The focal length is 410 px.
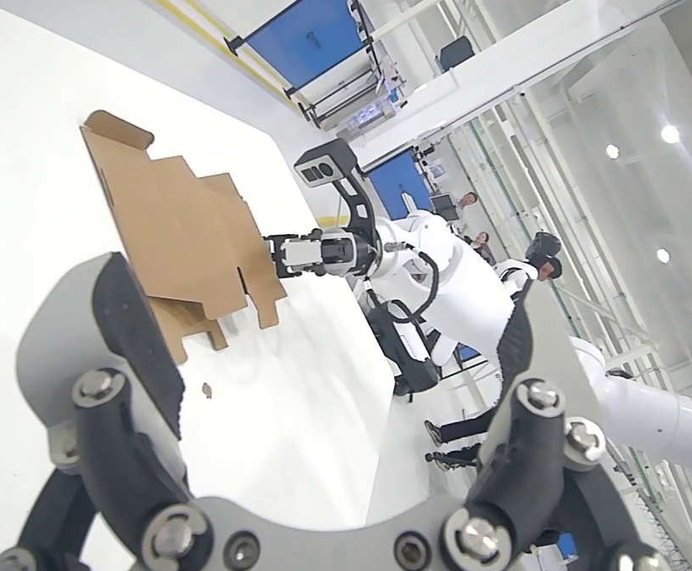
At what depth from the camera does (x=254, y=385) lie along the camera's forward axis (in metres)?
0.40

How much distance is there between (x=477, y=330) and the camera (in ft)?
1.48

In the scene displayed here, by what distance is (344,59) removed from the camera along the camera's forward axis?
4.16 meters

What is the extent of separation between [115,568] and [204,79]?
2.81 m

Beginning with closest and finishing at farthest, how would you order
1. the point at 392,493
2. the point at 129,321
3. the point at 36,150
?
the point at 129,321
the point at 36,150
the point at 392,493

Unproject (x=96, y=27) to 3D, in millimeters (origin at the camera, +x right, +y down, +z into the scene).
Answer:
(-1078, -1113, 1607)

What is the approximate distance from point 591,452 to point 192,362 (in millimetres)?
305

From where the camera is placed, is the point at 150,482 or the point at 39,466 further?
the point at 39,466

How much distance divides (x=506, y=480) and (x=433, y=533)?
1.7cm

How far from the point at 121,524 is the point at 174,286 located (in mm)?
284

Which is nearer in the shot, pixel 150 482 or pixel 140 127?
pixel 150 482

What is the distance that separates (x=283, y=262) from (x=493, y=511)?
13.63 inches

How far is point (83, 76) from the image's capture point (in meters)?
0.35

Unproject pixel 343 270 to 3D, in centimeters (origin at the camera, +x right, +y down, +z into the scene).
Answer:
(-0.2, -1.6, 42.6)

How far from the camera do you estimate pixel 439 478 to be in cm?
294.5

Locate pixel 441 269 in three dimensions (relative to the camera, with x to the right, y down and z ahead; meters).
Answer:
(0.102, -0.018, 0.440)

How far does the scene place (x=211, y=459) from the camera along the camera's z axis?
300mm

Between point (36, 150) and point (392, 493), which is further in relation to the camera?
point (392, 493)

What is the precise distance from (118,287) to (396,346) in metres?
2.78

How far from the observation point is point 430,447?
3.10 metres

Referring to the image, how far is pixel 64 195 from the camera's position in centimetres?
27.6

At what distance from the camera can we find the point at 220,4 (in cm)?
267.7

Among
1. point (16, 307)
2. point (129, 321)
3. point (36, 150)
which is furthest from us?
point (36, 150)
